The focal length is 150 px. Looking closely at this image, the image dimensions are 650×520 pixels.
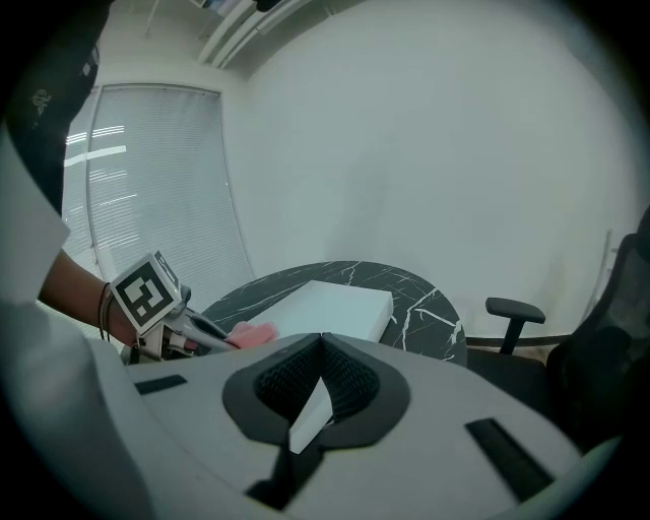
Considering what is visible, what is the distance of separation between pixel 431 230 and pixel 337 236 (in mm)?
541

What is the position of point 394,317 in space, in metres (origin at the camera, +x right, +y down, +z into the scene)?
(0.161, 0.137, 0.325)

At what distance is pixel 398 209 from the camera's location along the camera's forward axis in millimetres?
760

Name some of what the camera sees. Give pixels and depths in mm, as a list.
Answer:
- box (334, 304): 325 mm

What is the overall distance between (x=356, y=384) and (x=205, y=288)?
1411 mm

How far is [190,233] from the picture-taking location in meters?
0.948

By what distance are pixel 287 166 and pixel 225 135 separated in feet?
2.701

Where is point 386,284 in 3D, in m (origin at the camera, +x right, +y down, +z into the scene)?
(0.199, 0.086, 0.474)

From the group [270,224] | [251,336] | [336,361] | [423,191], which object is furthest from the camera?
[270,224]

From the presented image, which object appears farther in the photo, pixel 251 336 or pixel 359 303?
pixel 359 303

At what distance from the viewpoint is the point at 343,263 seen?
73.8 cm

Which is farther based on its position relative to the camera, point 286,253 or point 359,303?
point 286,253

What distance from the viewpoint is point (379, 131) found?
660 millimetres

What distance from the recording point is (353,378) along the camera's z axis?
0.066 metres

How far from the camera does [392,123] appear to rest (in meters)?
0.615

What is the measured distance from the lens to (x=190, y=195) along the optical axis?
0.917m

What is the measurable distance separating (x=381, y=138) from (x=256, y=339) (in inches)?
38.82

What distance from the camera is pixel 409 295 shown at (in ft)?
1.288
